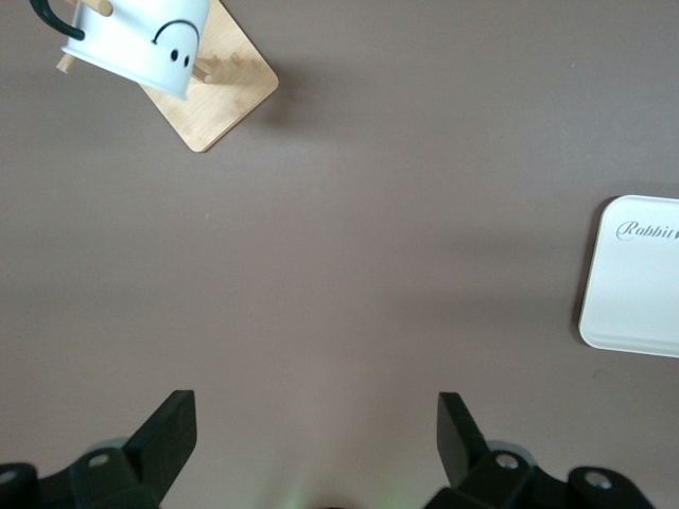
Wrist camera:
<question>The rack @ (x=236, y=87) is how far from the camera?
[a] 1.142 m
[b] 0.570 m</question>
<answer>[b] 0.570 m</answer>
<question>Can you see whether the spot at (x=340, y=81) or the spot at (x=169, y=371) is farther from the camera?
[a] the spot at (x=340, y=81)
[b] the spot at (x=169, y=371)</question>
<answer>[b] the spot at (x=169, y=371)</answer>
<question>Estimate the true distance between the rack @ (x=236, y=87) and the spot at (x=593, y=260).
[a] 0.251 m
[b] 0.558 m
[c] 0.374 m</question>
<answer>[b] 0.558 m</answer>
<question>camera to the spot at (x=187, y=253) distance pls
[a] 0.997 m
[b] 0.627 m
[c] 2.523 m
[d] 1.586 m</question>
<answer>[b] 0.627 m</answer>
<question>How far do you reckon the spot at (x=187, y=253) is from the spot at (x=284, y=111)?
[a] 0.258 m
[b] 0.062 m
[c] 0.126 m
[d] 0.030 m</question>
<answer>[a] 0.258 m</answer>
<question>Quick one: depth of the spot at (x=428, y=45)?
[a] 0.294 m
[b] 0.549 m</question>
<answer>[b] 0.549 m</answer>
